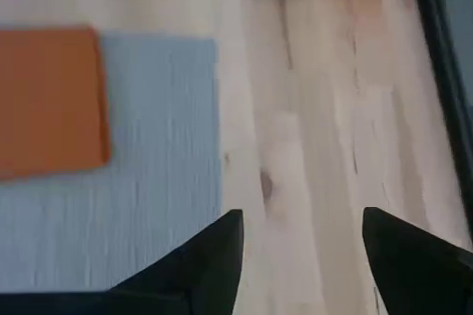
Need to align with the grey placemat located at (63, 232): what's my horizontal and vertical correction (mm)? Use a full sentence. The planar move that aligns the end effector with the grey placemat is 171 millimetres left and 81 millimetres down.
Can you tell how far the grey placemat is from the camera (mm)? Use a full sentence. The distance between the lens and the grey placemat is 248 millimetres.
